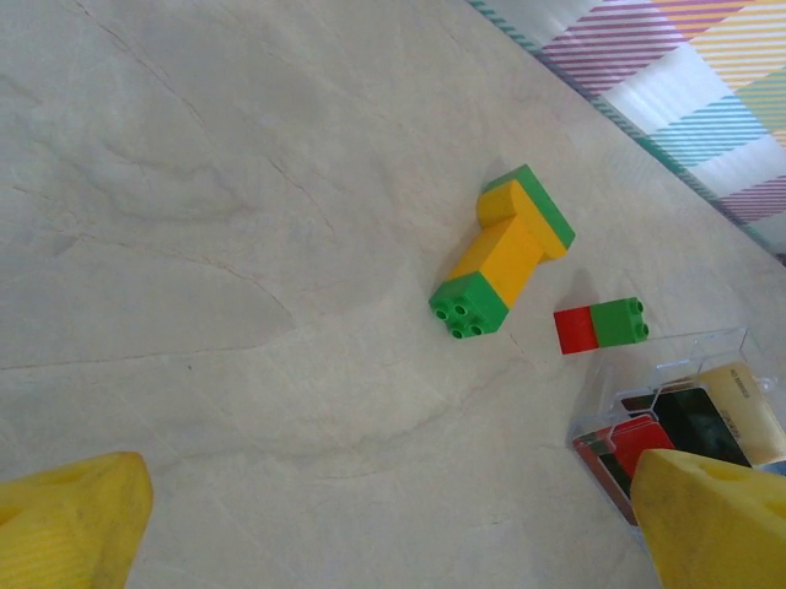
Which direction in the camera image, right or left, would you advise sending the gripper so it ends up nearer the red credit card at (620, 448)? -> right
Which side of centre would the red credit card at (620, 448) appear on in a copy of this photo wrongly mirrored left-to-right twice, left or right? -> right
